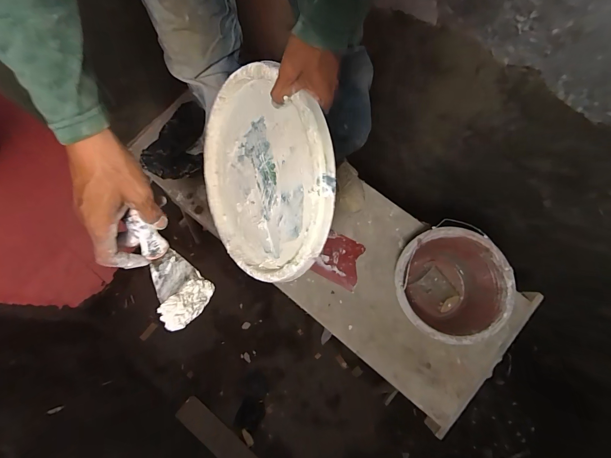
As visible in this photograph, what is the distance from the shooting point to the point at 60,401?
1.41 meters

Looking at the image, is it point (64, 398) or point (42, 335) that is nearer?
point (64, 398)

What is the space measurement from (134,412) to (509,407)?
7.207 feet

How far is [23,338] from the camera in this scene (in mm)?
1605

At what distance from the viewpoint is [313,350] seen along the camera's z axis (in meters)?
2.14

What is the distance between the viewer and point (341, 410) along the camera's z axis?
2.01m

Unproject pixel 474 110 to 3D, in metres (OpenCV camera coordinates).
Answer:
(0.538, -0.379, 1.000)

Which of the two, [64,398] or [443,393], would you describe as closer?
[443,393]

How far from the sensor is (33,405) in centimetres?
129.7

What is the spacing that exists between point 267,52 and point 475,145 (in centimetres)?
93.9

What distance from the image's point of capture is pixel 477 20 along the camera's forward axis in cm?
78.4

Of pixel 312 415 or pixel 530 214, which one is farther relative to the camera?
pixel 312 415

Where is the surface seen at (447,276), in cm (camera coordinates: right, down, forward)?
(38.6, 12.8, 85.7)

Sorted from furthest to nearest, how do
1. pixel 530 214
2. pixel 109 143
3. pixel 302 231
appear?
pixel 530 214 → pixel 302 231 → pixel 109 143

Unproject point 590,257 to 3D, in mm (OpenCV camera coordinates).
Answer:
(1100, 108, 1211)

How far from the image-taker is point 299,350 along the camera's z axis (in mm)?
2152

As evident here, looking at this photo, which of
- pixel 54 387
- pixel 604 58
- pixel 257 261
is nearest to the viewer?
pixel 257 261

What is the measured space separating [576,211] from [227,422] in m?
2.14

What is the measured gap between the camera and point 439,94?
3.301 ft

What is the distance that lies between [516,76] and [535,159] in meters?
0.35

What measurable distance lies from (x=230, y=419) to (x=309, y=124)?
2198 millimetres

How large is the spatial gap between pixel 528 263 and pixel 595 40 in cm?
104.6

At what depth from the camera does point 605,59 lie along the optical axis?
2.204 ft
